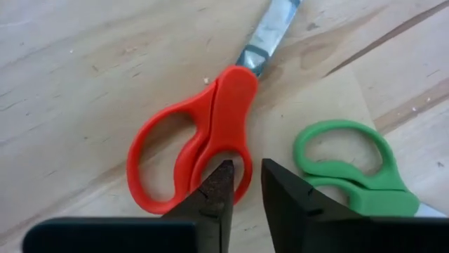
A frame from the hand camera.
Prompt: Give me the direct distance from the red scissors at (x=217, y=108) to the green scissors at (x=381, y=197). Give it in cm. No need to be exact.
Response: 10 centimeters

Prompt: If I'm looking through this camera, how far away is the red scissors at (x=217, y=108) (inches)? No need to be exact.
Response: 4 inches

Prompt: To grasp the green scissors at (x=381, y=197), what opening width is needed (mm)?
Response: 34 millimeters

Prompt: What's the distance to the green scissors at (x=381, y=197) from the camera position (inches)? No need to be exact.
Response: 5 inches

